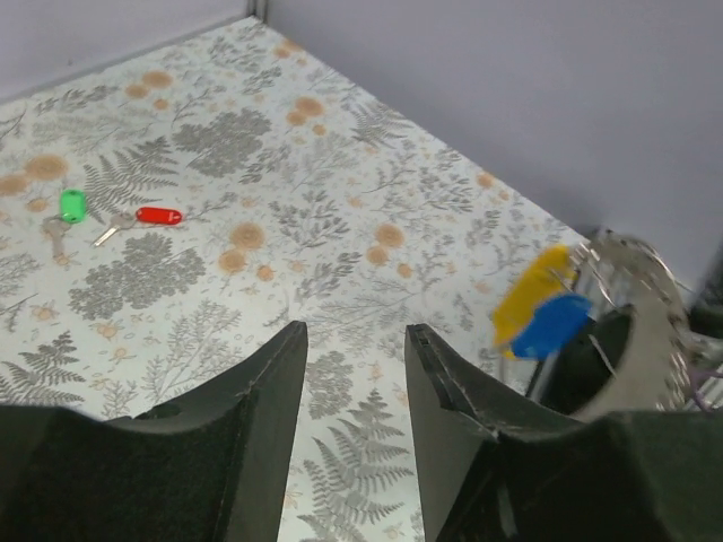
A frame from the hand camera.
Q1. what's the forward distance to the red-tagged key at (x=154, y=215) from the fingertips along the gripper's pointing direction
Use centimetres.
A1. Close to 29.0 centimetres.

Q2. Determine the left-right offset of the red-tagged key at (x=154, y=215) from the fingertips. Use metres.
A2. 0.233 metres to the left, approximately.

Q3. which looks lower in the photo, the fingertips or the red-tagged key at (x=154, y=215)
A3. In the photo, the fingertips appear lower than the red-tagged key at (x=154, y=215).

